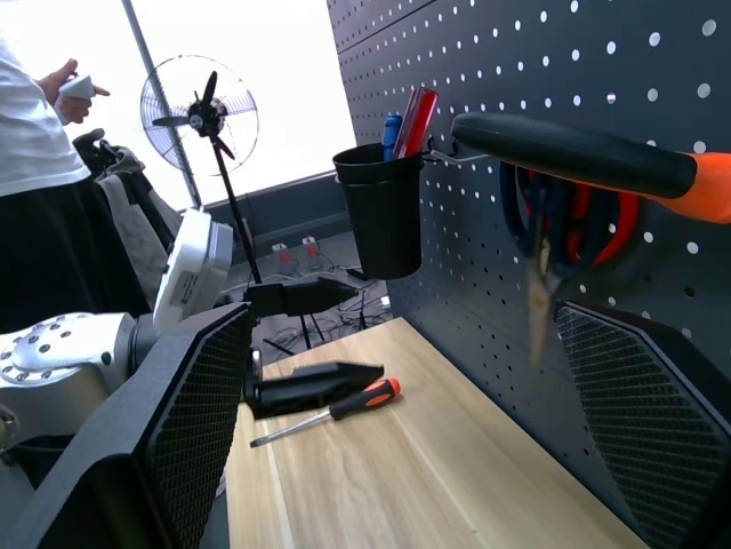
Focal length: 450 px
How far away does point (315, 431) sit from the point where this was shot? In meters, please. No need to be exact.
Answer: approx. 0.50 m
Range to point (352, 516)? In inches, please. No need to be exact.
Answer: approx. 15 in
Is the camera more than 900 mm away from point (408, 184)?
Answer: nope
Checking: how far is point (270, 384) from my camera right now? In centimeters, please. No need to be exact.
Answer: approx. 26 cm
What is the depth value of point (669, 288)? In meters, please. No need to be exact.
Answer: approx. 0.23 m
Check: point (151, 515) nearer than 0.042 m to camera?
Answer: nope
